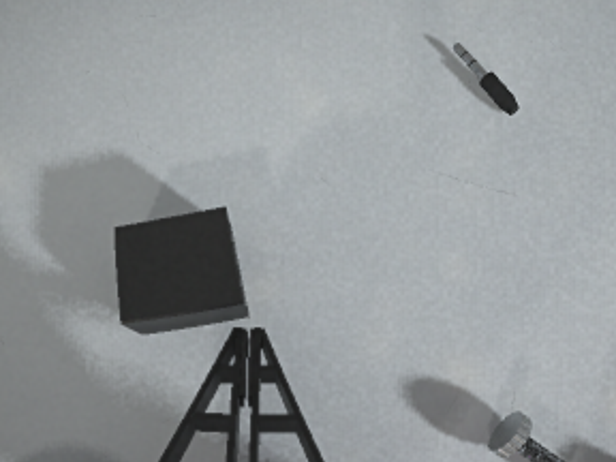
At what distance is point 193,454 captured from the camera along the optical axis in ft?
0.455

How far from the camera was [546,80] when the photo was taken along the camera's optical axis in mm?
227

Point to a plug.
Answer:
(490, 82)

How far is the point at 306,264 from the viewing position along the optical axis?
0.172m

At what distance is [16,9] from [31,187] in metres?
0.187

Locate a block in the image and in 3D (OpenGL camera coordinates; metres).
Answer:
(178, 272), at (-0.045, -0.016, -0.140)

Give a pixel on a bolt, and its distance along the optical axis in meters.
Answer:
[516, 437], 0.129 meters

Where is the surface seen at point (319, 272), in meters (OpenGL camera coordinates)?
(0.005, -0.017, -0.171)

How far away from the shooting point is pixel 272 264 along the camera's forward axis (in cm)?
17.1

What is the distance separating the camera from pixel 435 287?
0.171 m

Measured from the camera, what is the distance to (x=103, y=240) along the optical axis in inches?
6.67

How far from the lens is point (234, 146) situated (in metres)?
0.193

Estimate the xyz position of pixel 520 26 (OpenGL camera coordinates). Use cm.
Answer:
(16.1, 14.3, -24.9)

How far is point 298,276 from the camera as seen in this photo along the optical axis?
0.558 feet
